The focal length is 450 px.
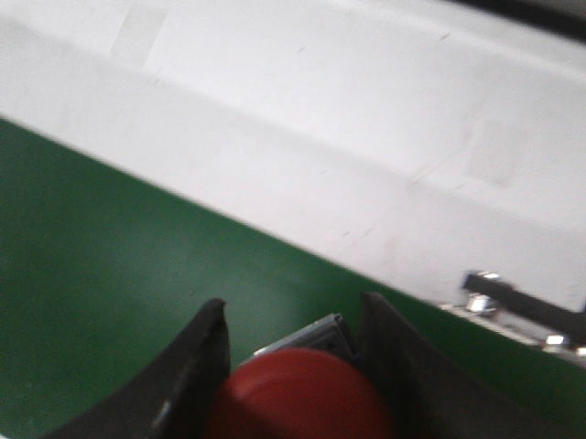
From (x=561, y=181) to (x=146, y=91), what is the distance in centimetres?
29.2

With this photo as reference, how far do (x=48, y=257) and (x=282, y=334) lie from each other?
135mm

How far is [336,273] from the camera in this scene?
0.224 m

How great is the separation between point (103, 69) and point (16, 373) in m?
0.219

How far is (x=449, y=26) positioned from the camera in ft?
1.035

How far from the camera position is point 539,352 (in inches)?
8.17

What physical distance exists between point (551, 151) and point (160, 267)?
0.824 ft

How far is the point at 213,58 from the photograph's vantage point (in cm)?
33.5

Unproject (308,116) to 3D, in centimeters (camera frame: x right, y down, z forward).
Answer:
(1.3, -6.5, 31.8)

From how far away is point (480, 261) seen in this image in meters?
0.285

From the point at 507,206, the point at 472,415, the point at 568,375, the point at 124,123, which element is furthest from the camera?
the point at 124,123

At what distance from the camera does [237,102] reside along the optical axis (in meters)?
0.327

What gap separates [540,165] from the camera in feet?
0.955

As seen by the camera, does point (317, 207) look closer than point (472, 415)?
No

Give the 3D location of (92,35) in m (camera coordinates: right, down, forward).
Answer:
(-0.153, -0.135, 0.352)

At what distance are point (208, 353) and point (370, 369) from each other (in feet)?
0.125

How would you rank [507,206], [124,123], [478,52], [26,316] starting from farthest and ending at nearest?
[124,123] > [478,52] > [507,206] > [26,316]

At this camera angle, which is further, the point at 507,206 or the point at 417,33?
the point at 417,33

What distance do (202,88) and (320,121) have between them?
0.091 metres

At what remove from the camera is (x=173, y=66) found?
33.8cm

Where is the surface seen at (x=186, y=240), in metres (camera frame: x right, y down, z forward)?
(-0.055, 0.017, 0.238)

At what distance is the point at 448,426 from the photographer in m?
0.062

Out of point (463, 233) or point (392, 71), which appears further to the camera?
point (392, 71)
